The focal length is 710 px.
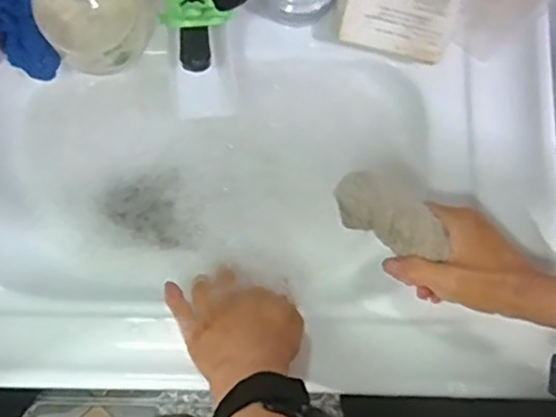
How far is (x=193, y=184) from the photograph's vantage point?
66.2 cm

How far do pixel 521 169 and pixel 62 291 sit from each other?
40.6cm

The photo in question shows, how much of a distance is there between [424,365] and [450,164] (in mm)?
173

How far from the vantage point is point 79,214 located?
64.9 cm

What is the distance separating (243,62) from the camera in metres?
0.642

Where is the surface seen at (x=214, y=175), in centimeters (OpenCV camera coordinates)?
(-6.0, -3.1, 66.0)

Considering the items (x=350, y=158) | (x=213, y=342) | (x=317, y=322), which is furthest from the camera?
(x=350, y=158)

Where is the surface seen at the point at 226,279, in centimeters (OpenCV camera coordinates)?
(-4.5, 6.1, 60.2)

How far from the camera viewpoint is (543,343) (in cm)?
56.5

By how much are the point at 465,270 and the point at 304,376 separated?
149 millimetres

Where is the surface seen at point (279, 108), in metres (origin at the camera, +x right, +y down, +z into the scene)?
(0.001, -0.091, 0.644)

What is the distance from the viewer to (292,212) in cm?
64.5

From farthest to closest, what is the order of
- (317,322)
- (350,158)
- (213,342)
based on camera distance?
(350,158) > (317,322) > (213,342)

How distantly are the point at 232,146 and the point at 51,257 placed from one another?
0.194 meters

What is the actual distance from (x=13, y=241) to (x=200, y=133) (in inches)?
7.70

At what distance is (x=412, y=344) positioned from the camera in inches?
22.96

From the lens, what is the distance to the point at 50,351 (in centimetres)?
58.1

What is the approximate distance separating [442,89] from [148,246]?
302 millimetres

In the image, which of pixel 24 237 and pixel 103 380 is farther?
pixel 24 237

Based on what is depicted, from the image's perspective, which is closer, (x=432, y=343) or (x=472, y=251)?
(x=472, y=251)

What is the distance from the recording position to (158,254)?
2.132 ft

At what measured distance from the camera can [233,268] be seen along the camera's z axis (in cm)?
61.9
